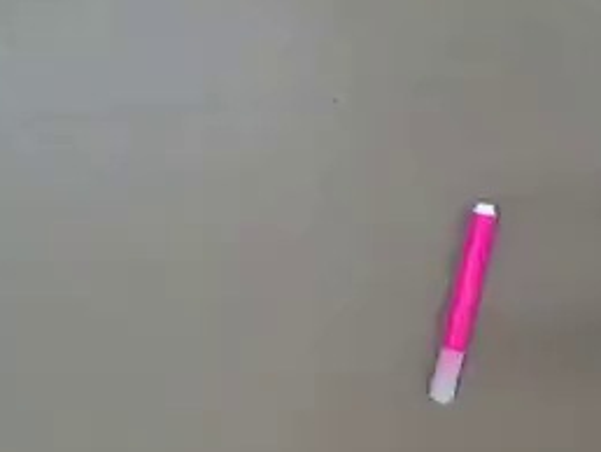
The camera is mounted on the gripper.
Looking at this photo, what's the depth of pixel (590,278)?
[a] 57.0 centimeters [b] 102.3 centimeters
a
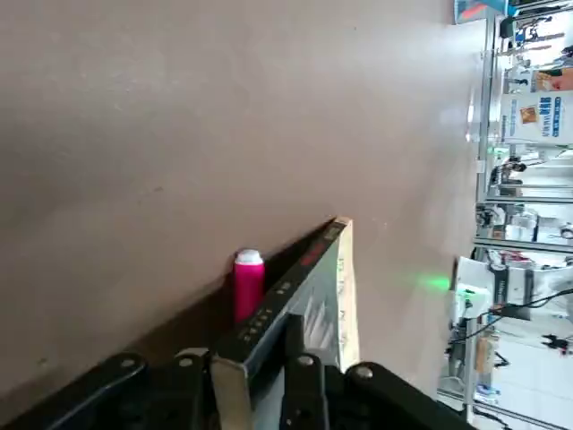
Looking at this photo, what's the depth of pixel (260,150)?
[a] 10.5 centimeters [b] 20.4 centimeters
b
